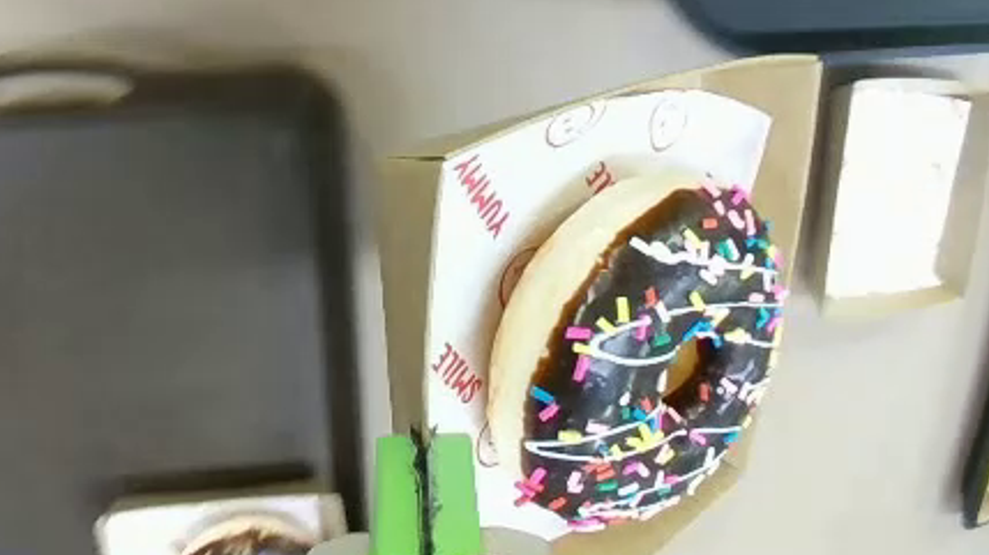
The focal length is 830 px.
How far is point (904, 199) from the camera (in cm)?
48.1
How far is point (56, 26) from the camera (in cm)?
35.6
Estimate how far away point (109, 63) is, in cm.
34.1
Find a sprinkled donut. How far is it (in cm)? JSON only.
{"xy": [660, 275], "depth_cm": 16.6}
